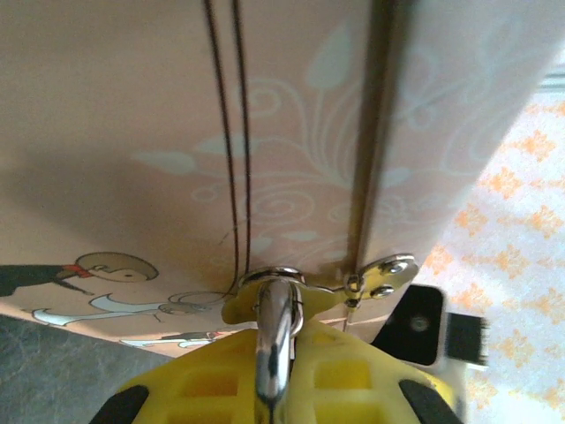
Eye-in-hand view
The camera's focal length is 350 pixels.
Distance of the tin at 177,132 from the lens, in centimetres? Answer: 4.1 cm.
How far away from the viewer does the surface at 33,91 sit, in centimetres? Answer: 3.6 cm.
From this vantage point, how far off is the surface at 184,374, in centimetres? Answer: 6.6 cm.
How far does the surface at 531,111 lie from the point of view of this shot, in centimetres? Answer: 64.4 cm.
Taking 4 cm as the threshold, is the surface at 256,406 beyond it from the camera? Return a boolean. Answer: True
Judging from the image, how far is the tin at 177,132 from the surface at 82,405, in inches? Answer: 6.4 in.
